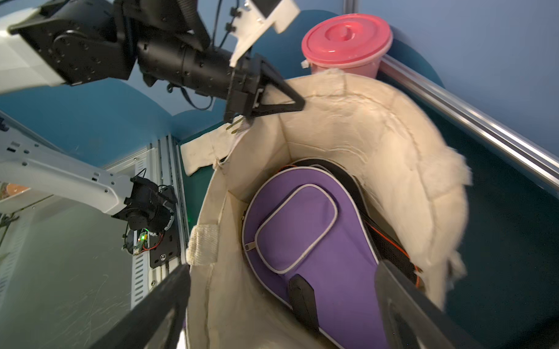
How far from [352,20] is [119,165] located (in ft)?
2.85

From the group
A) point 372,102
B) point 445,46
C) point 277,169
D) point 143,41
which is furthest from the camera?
point 445,46

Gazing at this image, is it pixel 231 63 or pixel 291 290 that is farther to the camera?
pixel 291 290

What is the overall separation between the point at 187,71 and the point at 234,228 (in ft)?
0.77

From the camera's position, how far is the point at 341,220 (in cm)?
33.4

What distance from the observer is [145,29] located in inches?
8.17

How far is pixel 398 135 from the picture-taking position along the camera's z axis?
24.7 centimetres

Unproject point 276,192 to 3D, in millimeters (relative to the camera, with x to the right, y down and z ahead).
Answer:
(-7, 29, 383)

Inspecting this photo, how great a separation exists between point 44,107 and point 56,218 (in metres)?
0.33

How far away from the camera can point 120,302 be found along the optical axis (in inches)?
18.75

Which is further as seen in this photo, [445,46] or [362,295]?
[445,46]

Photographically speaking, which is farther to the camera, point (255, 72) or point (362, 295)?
point (362, 295)

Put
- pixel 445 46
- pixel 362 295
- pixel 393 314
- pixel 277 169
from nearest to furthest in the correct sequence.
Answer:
pixel 393 314
pixel 362 295
pixel 277 169
pixel 445 46

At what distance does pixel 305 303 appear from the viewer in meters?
0.34

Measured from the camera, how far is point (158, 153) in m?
0.70

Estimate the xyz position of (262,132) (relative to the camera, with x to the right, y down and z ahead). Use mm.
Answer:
(-27, -63, 320)

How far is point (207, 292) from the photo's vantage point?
253 millimetres

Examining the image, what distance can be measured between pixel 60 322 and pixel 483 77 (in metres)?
1.07

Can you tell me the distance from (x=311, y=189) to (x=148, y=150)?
648mm

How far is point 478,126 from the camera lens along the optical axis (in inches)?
18.27

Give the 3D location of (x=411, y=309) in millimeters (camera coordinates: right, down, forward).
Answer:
(45, 42, 73)

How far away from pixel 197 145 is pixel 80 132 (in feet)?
1.16

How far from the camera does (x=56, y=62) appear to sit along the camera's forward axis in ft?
0.63
